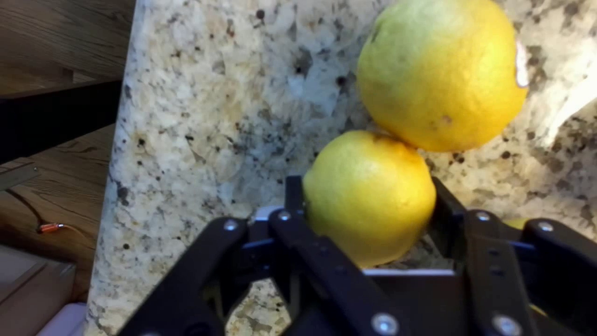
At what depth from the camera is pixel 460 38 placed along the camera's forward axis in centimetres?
11.3

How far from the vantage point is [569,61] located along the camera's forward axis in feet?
0.54

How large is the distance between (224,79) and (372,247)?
112 mm

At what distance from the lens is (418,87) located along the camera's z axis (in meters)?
0.12

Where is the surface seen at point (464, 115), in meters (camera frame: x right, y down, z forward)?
(0.058, -0.019, 0.120)

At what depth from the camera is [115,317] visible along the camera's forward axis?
0.768 ft

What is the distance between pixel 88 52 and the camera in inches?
41.53

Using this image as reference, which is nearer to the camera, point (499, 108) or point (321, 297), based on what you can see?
point (321, 297)

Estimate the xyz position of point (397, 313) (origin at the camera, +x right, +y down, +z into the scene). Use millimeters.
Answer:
(21, 31, 73)

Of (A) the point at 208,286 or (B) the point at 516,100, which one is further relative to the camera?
(B) the point at 516,100

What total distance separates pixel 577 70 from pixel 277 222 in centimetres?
16.2

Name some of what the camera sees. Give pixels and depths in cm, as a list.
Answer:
- yellow lemon (366, 205): 13.3 cm
- speckled granite counter (210, 93): 18.1 cm

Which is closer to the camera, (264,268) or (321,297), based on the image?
(321,297)

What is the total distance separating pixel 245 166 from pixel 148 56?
0.248ft

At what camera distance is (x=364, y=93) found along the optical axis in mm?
142

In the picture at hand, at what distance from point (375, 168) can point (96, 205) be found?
4.508ft

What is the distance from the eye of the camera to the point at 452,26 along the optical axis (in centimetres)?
11.4

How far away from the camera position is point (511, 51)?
0.12m
